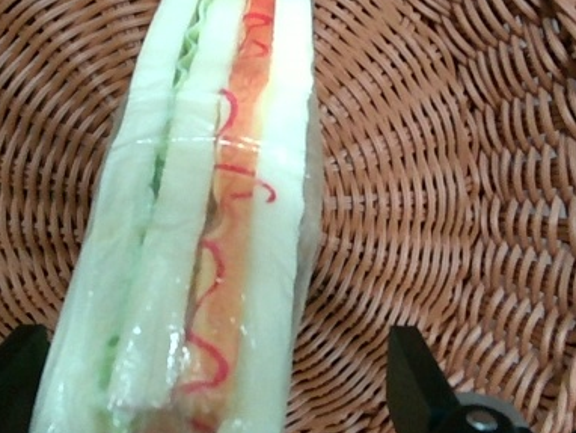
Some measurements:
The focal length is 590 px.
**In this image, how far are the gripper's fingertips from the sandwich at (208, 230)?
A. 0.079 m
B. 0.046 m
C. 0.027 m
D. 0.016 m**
B

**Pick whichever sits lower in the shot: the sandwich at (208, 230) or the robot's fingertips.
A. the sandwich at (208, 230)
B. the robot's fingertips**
B

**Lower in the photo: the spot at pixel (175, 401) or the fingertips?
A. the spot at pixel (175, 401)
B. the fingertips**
A

